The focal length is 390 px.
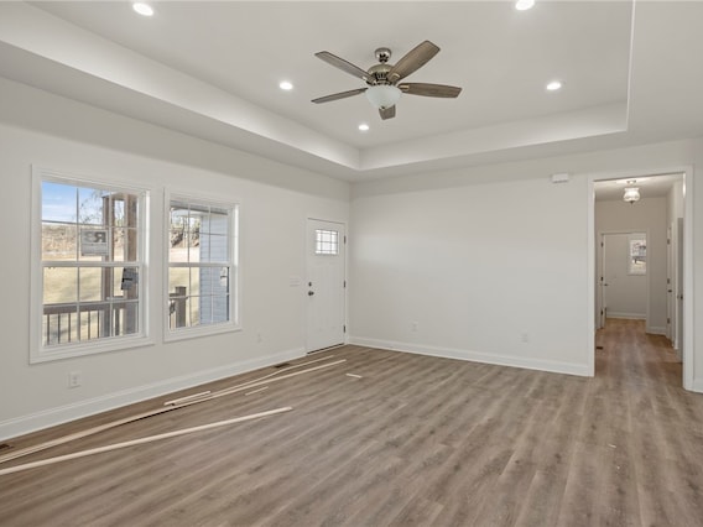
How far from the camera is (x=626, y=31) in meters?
2.93

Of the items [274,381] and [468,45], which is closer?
[468,45]

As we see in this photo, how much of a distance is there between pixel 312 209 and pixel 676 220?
6.04m

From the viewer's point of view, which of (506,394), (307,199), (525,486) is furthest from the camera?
(307,199)

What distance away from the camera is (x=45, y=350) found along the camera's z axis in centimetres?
347

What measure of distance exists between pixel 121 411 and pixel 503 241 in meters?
5.05

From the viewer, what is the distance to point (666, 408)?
370cm

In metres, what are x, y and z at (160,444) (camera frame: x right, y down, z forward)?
(-1.49, 1.42, 3.10)

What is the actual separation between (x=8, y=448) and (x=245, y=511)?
2174 mm

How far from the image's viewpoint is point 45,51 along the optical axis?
2954mm

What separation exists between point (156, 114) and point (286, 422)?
3279 mm

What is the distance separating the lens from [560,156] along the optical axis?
5.11m

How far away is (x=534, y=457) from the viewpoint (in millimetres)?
2792

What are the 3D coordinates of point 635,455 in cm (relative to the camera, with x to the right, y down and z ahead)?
(211, 143, 278)

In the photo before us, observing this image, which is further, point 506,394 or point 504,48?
point 506,394

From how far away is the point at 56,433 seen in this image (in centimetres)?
333

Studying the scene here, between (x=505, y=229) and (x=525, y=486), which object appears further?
(x=505, y=229)

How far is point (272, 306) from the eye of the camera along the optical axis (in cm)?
559

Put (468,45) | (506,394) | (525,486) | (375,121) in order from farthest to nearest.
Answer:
(375,121)
(506,394)
(468,45)
(525,486)

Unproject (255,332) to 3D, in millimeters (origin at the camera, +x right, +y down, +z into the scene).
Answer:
(-1296, 936, 5332)

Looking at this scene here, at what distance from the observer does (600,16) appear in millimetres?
2770

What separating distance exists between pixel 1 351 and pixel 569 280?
19.7ft

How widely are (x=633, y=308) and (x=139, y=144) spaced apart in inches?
468
